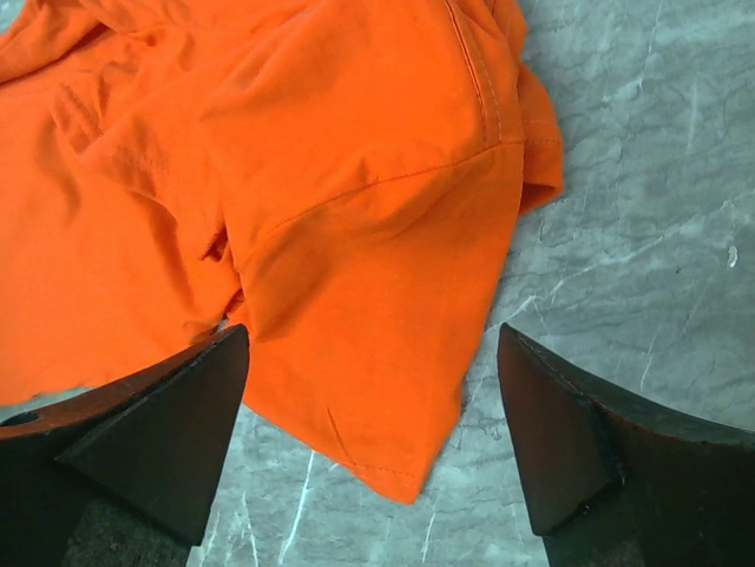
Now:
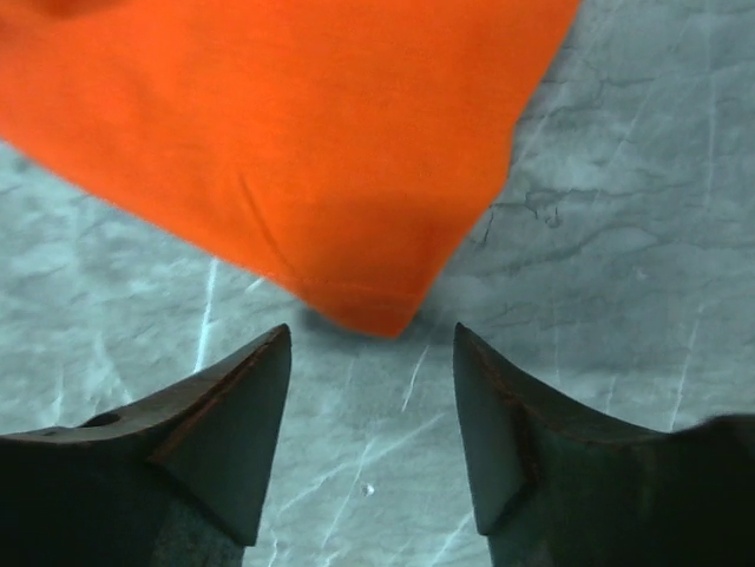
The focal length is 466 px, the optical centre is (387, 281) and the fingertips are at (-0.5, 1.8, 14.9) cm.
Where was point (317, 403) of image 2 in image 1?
[368, 551]
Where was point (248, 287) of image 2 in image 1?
[330, 468]
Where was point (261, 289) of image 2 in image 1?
[337, 470]
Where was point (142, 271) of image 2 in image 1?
[274, 454]
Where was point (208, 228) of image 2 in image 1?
[310, 433]
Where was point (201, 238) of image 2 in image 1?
[305, 438]
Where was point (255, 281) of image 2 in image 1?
[333, 464]
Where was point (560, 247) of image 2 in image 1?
[503, 451]
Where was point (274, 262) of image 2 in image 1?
[342, 454]
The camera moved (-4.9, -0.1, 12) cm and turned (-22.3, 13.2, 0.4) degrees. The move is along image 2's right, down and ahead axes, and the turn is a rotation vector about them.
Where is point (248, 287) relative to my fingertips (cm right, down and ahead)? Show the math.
Same point in image 1: (330, 468)
Lens distortion: small, but the parallax is too slight for a reliable depth
Depth: about 15.4 cm
Right of the camera = (x - centre x) * depth / focal length = (248 - 387) * 15.4 / 466 = -4.6 cm
Down from the camera = (y - centre y) * depth / focal length = (287 - 281) * 15.4 / 466 = 0.2 cm
Offset = (right, down, depth) - fingertips = (-4.6, 0.2, 15.4) - (-0.5, 1.8, 14.9) = (-4.1, -1.6, 0.5) cm
Between the fingers? no
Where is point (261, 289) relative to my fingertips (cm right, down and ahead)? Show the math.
Same point in image 1: (337, 470)
Lens distortion: small, but the parallax is too slight for a reliable depth
Depth: about 15.4 cm
Right of the camera = (x - centre x) * depth / focal length = (261 - 387) * 15.4 / 466 = -4.2 cm
Down from the camera = (y - centre y) * depth / focal length = (289 - 281) * 15.4 / 466 = 0.3 cm
Offset = (right, down, depth) - fingertips = (-4.2, 0.3, 15.4) - (-0.5, 1.8, 14.9) = (-3.7, -1.5, 0.5) cm
Between the fingers? maybe
